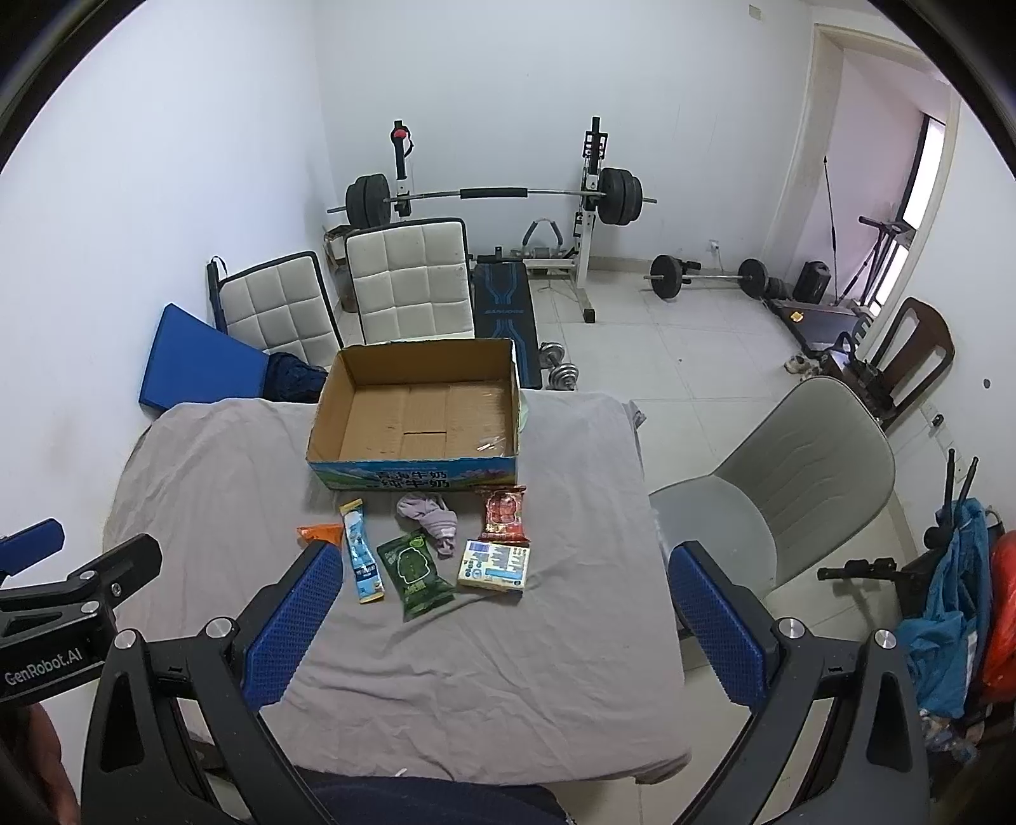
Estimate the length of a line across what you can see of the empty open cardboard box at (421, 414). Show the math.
Real size ≈ 41.3 cm
Opposite edges: (315, 418), (519, 412)
Size in pixels = √((519 − 315)² + (418 − 412)²) = 204 px
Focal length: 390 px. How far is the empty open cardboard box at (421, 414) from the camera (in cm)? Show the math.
Depth = focal length × real size ÷ size in pixels = 390 × 41.3 ÷ 204 = 79.0 cm
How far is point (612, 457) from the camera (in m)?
0.79
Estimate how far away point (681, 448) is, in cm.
163.9
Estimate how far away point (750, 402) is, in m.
1.80
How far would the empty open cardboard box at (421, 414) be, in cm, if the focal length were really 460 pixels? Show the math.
Depth = focal length × real size ÷ size in pixels = 460 × 41.3 ÷ 204 = 93.1 cm
